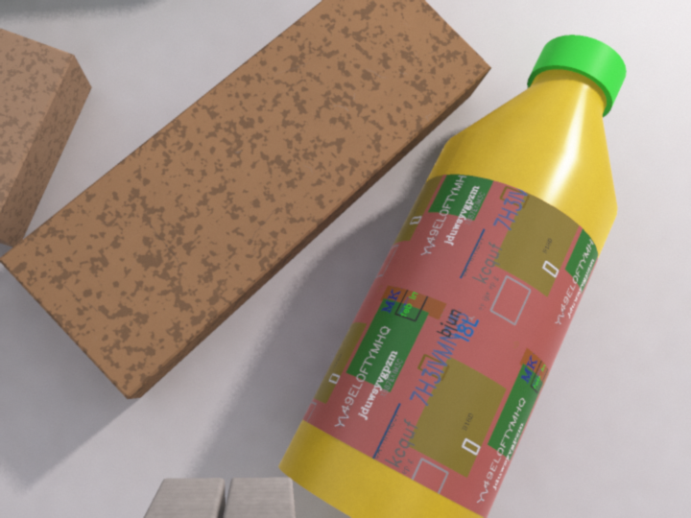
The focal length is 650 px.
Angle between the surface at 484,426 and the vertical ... 69°
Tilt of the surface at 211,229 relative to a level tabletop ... 0°
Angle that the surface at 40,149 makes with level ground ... 90°
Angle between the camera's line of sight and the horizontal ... 76°
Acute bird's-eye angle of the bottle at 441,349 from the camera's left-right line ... 62°
